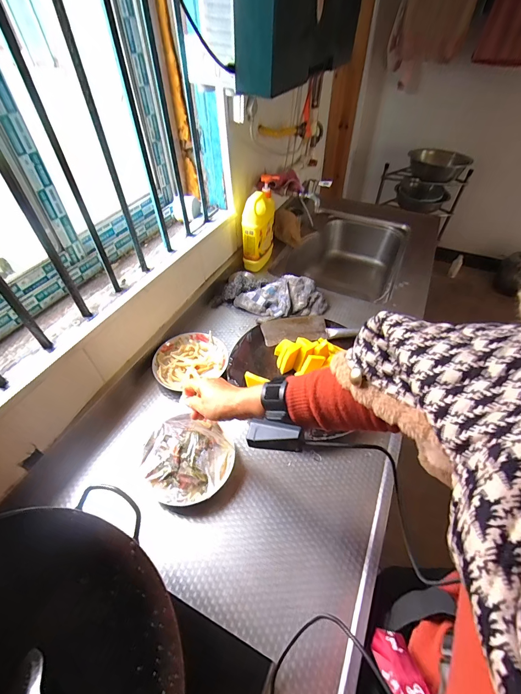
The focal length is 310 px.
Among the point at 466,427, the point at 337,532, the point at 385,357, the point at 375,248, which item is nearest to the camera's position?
the point at 466,427

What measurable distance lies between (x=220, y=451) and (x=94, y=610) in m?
0.267

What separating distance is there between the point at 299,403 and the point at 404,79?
1.888 metres

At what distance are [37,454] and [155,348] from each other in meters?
0.304

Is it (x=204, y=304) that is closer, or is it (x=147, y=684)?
(x=147, y=684)

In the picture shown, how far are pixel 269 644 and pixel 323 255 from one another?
3.875 ft

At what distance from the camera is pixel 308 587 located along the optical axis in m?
0.464

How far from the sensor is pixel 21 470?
1.669 ft

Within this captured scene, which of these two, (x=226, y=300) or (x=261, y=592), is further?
(x=226, y=300)

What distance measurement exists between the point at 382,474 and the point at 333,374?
321 mm

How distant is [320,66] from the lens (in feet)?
2.308

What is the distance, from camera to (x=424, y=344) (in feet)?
0.805

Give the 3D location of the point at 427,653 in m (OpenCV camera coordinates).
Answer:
(0.174, 0.320, 0.323)

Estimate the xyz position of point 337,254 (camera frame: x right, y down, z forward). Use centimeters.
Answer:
(33.0, -39.9, 132.9)

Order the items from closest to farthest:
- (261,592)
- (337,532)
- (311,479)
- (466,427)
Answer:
(466,427) < (261,592) < (337,532) < (311,479)

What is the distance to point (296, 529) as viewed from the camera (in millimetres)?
515

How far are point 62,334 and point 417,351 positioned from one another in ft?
1.874

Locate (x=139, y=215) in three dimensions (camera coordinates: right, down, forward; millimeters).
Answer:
(-333, -362, 848)

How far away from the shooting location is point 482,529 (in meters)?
0.135

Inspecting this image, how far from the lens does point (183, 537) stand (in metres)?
0.503

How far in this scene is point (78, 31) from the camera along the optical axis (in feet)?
2.402

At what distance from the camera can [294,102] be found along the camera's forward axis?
978 mm

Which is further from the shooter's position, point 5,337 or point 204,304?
point 204,304
